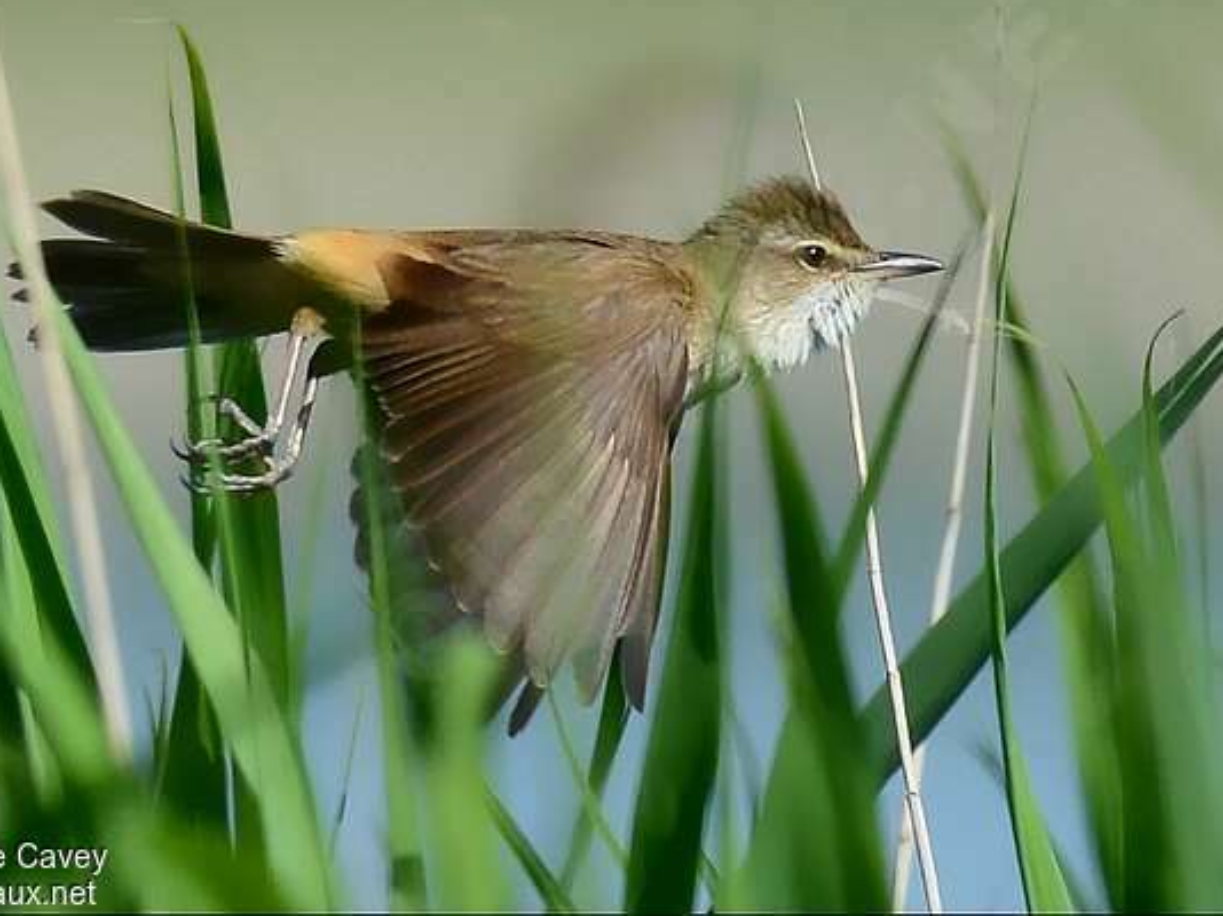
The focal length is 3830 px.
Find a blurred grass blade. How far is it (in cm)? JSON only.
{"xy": [221, 514], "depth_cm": 64.6}
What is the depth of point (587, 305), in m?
0.989
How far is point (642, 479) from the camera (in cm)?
93.1
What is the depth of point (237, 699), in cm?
62.1
